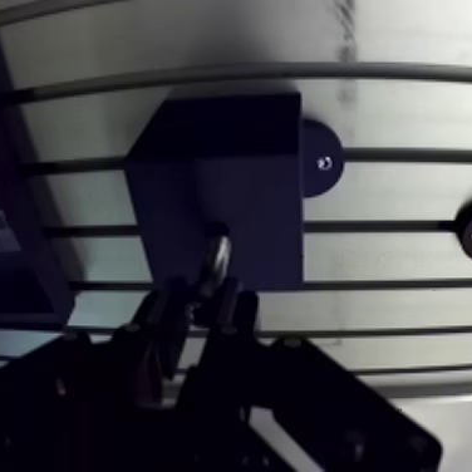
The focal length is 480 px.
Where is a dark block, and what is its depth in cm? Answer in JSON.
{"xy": [214, 157], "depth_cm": 19.0}
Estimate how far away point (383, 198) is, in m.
0.283
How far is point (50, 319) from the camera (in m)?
0.319
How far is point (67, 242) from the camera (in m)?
0.309
